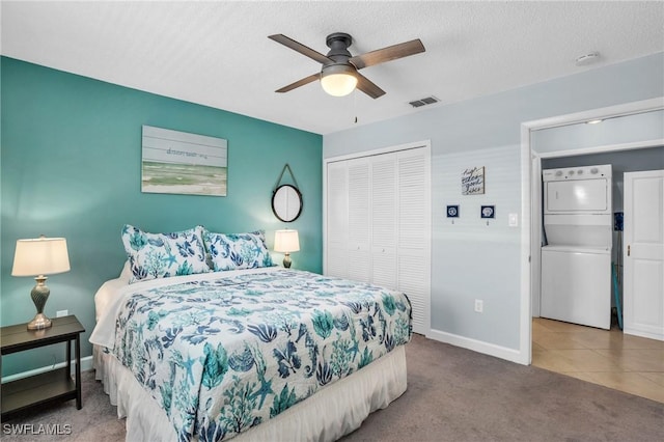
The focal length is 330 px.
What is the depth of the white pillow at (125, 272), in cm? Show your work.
Edge pixels: (128, 260), (120, 279)
True span: about 17.6 cm
Span in pixels = sqrt((128 - 120)^2 + (279 - 260)^2) = 21 px
Depth = focal length * true span / span in pixels = 330 * 17.6 / 21 = 276.6 cm
